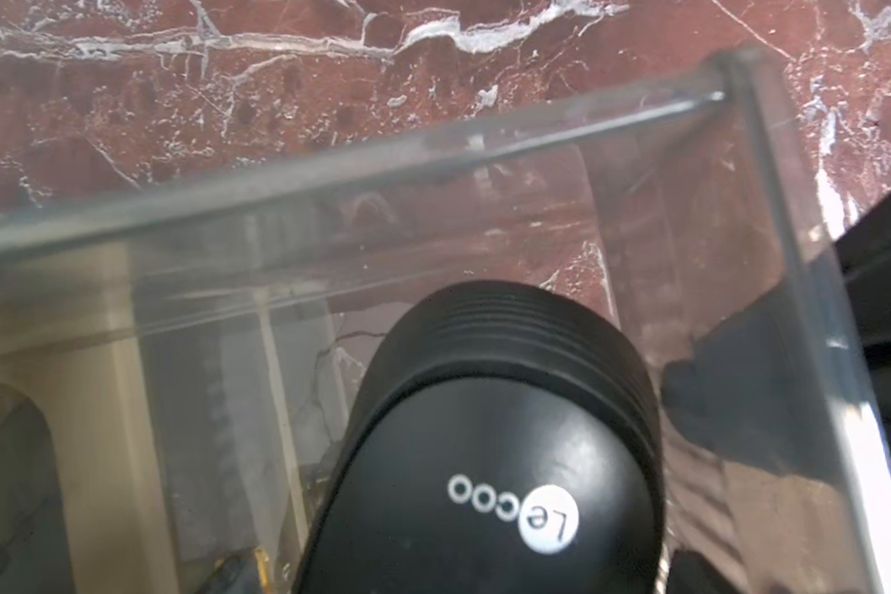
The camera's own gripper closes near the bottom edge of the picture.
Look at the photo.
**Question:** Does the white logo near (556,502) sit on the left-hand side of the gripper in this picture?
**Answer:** Nope

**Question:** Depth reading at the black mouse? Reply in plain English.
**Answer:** Around 3.6 inches.

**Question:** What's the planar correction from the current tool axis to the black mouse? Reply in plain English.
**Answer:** Shift it 0.0 inches left and 0.4 inches up.

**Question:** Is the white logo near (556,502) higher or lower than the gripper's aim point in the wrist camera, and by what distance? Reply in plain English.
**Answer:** The white logo near (556,502) is 0.5 inches up.

